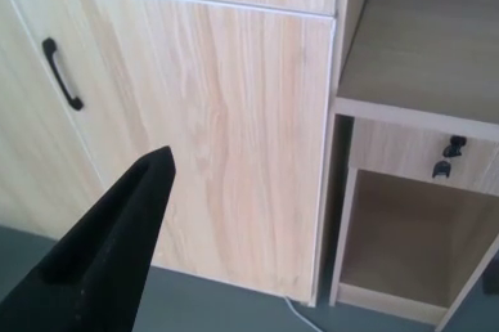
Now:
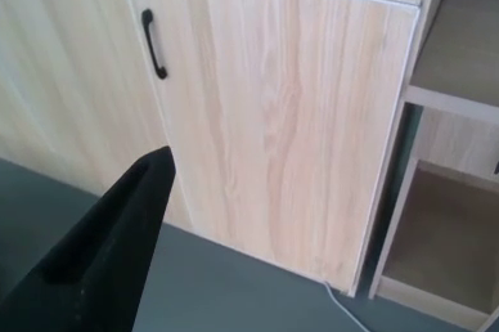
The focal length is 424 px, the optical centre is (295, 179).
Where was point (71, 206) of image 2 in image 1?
[7, 249]
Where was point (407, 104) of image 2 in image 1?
[337, 116]
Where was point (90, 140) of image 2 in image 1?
[13, 179]
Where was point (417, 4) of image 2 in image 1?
[332, 14]
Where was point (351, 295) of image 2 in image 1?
[312, 305]
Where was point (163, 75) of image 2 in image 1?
[79, 106]
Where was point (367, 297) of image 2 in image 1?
[328, 305]
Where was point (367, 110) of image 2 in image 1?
[297, 124]
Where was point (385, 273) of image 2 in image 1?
[342, 280]
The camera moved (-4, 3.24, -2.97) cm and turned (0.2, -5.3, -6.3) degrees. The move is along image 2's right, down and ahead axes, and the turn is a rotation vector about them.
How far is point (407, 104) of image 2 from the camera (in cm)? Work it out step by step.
Match in image 1: (337, 116)
Lens distortion: small
Corrected for the turn = (337, 116) rotated by (-0.2, 5.3, 6.3) degrees = (384, 124)
Parallax in x = 384 − 407 = -23 px
Pixels from centre = 384 − 295 = 89 px
Depth = (focal length × move right − pixels from centre × move ahead) / parallax = (424 × (-4) − 89 × (-2.97)) / (-23) = (-1696 − (-264.33)) / (-23) = -1431.67 / (-23) = 62.2 cm
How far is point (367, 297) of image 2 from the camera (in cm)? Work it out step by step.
Match in image 1: (328, 305)
Lens distortion: small
Corrected for the turn = (328, 305) rotated by (-0.2, 5.3, 6.3) degrees = (353, 313)
Parallax in y = 313 − 297 = 16 px
Pixels from centre = 313 − 179 = 134 px
Depth = (focal length × move down − pixels from centre × move ahead) / parallax = (424 × 3.24 − 134 × (-2.97)) / 16 = (1373.76 − (-397.98)) / 16 = 1771.74 / 16 = 110.7 cm
